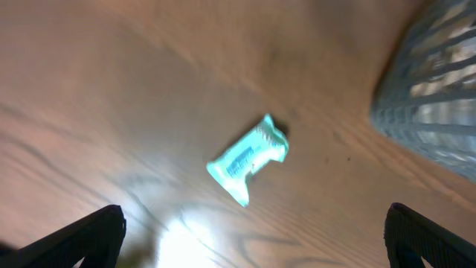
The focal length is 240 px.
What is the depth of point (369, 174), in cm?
40.3
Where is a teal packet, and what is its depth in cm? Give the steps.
Location: (262, 147)
Opposite edges: (223, 187), (284, 136)
Apparent size = sqrt((284 - 223)**2 + (187 - 136)**2) = 80 px
Physical size ~ 11.7 cm
Depth = focal length * physical size / apparent size = 240 * 11.7 / 80 = 35.1 cm
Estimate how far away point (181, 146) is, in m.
0.380
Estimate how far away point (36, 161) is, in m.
0.366
